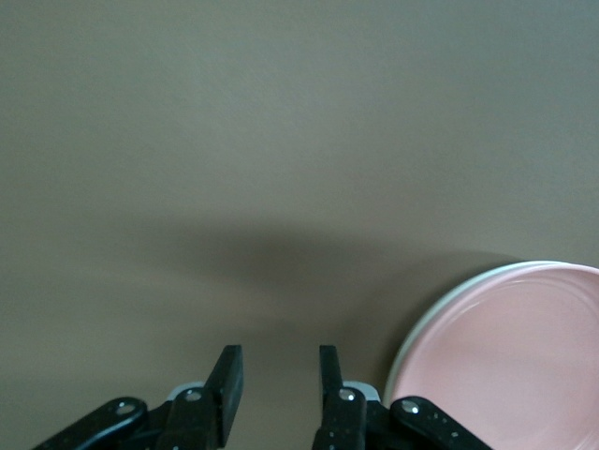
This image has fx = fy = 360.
**How far are the pincers' tips from the pink plate at (504, 353)? [centimeters] Use a full sentence.**
The straight-line distance between the gripper tips and the pink plate at (504, 353) is 18.1 cm.

